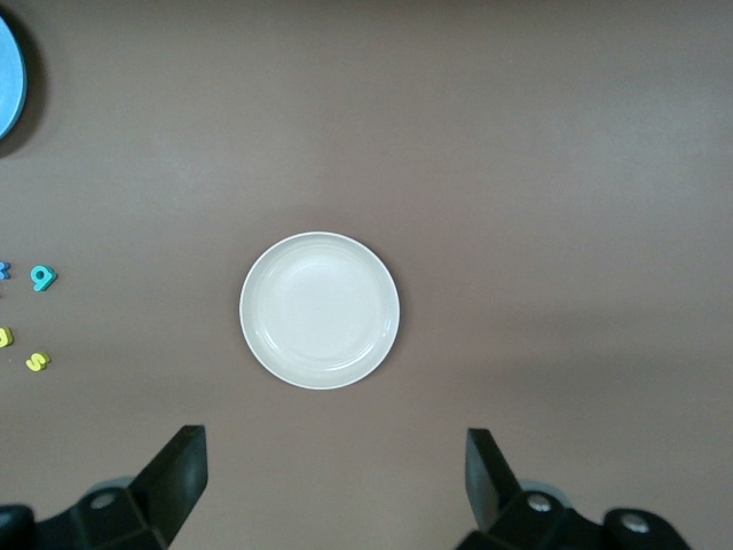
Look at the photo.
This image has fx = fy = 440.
Input: Pixel [554, 52] is how far from the camera, in inches? Use a full sentence.
Output: Along the camera's viewing axis, pixel [554, 52] is 20.7 in out.
Input: farther from camera: pixel [388, 511] or pixel [614, 46]? Use a full sentence.
Output: Of pixel [388, 511] and pixel [614, 46], the more distant from the viewpoint is pixel [388, 511].
Input: Compute the norm of the vector from pixel [456, 83] to pixel [388, 511]. In inches, please. Tell me briefly.
Output: Straight-line distance, pixel [456, 83] to pixel [388, 511]: 22.3 in.
Input: is pixel [612, 95] closer than 30 in to the camera
(yes/no)
Output: Yes
Input: distance from camera to pixel [625, 358], in inches? Use a full sentence.
Output: The range from the camera to pixel [625, 358] is 22.4 in.
Input: I want to know how far pixel [456, 83] is from the camera. In inches, please. Use a full sentence.
Output: Measured from the camera, pixel [456, 83] is 21.0 in away.
